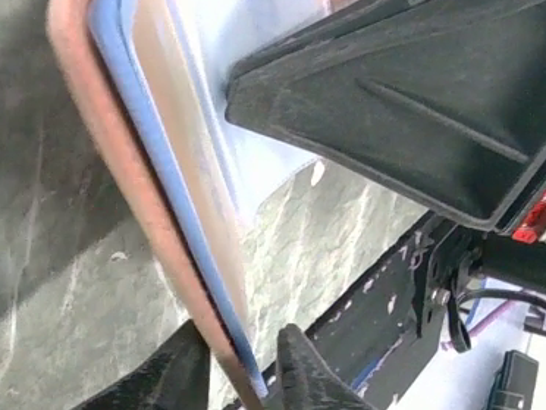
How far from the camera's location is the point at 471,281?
0.443 meters

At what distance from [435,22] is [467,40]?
0.42 inches

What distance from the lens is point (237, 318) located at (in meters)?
0.122

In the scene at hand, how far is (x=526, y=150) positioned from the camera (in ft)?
0.550

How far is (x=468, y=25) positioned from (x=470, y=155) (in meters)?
0.037

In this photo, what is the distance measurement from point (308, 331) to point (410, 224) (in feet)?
0.321

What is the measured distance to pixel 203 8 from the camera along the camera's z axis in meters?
0.170

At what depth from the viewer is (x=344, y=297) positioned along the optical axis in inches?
12.32

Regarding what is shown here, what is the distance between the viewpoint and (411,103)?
168 millimetres

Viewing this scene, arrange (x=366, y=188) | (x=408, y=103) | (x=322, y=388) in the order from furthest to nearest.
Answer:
(x=366, y=188), (x=408, y=103), (x=322, y=388)

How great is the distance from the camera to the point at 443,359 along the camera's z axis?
485mm

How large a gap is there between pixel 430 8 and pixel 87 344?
12.7 centimetres

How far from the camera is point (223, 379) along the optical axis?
239 mm

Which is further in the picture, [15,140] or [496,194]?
[496,194]

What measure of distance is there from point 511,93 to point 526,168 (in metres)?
0.020

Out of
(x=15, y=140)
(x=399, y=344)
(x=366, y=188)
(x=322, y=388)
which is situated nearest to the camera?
(x=322, y=388)

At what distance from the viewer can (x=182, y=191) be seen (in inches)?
4.20

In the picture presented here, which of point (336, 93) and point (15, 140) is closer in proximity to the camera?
point (15, 140)

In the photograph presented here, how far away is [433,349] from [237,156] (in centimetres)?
30.9

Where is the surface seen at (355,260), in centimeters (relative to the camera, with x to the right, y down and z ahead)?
(4.0, 2.8, 30.9)

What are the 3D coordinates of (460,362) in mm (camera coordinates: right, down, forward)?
(163, 137, 542)

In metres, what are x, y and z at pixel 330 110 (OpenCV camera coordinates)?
(0.016, -0.025, 0.174)

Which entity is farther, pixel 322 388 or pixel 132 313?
pixel 132 313
